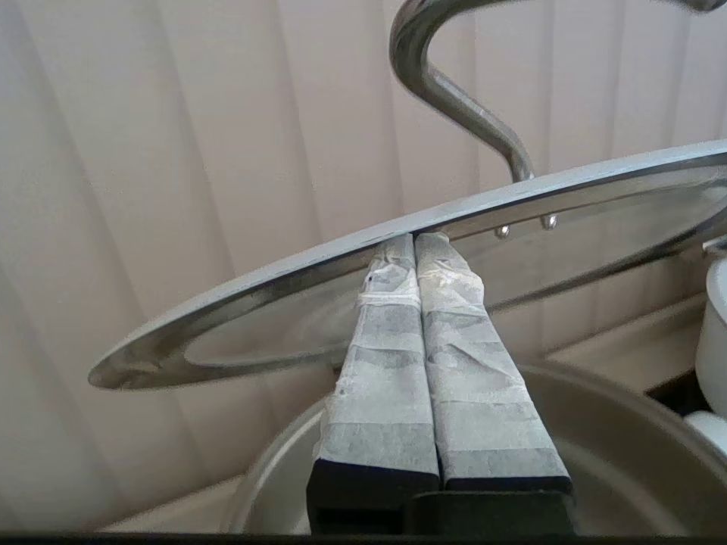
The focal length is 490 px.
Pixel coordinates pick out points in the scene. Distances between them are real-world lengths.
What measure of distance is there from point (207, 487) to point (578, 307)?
1.381ft

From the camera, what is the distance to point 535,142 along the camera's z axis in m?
0.43

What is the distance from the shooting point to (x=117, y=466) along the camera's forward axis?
0.43 m

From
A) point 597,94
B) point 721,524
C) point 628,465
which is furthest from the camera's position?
point 597,94

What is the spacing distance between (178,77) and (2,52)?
0.313ft

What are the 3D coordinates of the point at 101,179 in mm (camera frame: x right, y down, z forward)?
(-176, -63, 333)

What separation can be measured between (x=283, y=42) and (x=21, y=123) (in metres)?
0.17

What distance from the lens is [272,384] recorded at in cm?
44.7

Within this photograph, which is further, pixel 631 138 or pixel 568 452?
pixel 631 138

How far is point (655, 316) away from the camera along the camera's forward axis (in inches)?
22.36

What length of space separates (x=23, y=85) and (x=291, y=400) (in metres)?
0.32

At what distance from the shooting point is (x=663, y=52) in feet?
1.44

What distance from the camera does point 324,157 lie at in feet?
1.24

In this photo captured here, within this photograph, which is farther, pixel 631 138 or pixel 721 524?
pixel 631 138

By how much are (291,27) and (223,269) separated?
18.3 cm

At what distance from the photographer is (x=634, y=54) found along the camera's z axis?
42.9cm

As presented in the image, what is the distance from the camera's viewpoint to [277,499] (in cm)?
33.7

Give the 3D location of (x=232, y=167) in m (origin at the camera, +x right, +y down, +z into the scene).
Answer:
(-0.094, -0.076, 0.359)

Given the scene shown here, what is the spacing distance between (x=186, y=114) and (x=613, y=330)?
0.50 metres

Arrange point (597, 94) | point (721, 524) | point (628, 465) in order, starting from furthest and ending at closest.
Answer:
point (597, 94)
point (628, 465)
point (721, 524)

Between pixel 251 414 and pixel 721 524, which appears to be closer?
pixel 721 524

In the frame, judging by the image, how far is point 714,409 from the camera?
444 mm

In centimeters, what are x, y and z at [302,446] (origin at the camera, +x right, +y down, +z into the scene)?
(-4.5, 12.8, 36.1)
